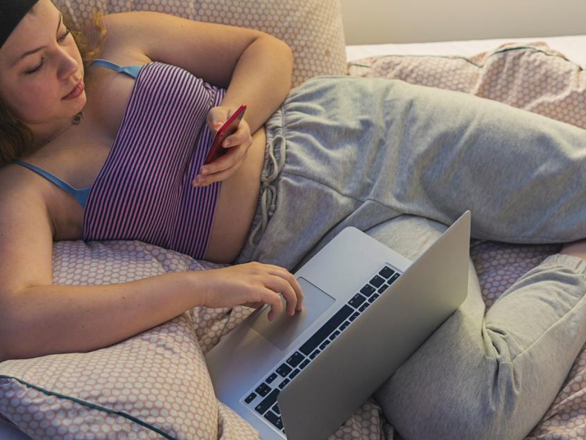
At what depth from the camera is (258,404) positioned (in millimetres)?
1076

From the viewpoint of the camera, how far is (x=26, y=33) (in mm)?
1099

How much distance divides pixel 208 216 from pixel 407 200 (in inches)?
12.2

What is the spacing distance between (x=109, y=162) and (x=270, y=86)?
312mm

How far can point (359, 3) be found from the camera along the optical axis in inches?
80.0

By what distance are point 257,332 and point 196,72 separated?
0.49m

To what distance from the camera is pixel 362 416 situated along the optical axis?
3.61 feet

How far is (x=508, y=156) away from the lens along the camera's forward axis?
124 cm

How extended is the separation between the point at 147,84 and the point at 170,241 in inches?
9.6

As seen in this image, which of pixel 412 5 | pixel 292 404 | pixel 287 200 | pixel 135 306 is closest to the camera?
pixel 292 404

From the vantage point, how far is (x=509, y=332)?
1.09 metres

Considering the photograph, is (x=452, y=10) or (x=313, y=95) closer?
(x=313, y=95)

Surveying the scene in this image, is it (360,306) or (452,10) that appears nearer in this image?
(360,306)

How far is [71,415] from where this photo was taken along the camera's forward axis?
35.5 inches

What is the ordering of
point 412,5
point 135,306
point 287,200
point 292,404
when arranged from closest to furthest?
point 292,404, point 135,306, point 287,200, point 412,5

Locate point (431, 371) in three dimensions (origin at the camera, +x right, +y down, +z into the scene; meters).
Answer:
(0.18, 0.20, 1.05)

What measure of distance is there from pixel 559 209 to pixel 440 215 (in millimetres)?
178

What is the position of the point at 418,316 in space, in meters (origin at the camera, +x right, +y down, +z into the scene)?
(0.16, 0.12, 1.02)

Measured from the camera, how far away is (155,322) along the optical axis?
1059 mm

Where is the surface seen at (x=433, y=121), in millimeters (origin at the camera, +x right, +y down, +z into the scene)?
(222, -156, 1279)

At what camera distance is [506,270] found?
128 cm

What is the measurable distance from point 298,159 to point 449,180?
0.24m

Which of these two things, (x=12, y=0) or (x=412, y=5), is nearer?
(x=12, y=0)
